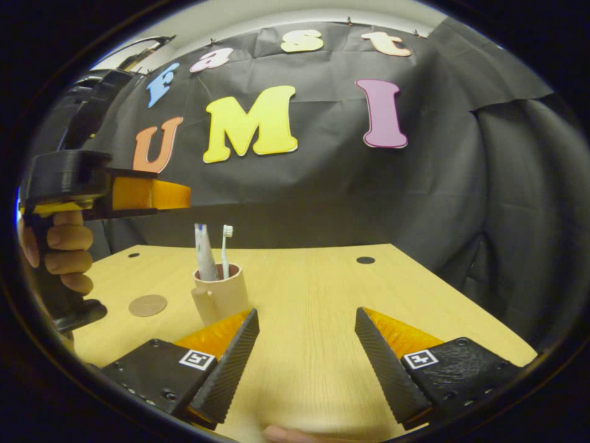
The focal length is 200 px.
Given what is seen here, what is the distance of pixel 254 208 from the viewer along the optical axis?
626 mm

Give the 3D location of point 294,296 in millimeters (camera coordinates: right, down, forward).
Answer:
(-4, 160, 346)

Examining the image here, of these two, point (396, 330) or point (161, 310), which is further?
point (161, 310)

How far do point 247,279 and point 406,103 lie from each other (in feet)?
2.51

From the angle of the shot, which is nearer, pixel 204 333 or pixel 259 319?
pixel 204 333

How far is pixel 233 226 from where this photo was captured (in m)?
0.65

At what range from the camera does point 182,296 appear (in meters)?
0.33

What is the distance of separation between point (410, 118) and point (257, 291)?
0.71 metres

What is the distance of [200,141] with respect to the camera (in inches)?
23.95

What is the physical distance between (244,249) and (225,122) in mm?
519

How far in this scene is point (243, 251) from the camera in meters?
0.65

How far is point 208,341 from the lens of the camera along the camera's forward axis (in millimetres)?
86

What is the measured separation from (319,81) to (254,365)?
831 mm

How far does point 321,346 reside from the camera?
0.21 metres

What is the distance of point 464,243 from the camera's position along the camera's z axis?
0.51 meters

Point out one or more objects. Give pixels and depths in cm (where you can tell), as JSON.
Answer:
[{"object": "toothpaste", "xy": [203, 253], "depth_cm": 25.0}, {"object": "coaster", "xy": [148, 305]}, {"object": "cup", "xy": [220, 294], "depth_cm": 22.9}]

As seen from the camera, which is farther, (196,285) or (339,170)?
(339,170)

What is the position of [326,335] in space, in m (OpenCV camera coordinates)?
(0.041, 0.180, 0.230)
